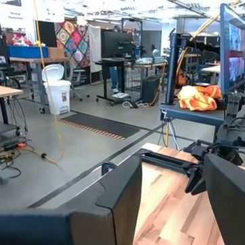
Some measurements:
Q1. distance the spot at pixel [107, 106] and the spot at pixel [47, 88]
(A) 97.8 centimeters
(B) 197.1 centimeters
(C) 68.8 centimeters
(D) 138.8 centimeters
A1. D

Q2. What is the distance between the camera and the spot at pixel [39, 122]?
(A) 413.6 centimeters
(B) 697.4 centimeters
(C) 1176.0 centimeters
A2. A

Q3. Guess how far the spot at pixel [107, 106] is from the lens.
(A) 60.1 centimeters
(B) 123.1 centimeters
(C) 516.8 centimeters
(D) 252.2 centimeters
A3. C

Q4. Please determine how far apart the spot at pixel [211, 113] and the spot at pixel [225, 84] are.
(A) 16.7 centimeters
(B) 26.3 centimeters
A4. A

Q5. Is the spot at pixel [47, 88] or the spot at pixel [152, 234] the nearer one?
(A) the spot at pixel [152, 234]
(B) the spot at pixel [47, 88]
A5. A

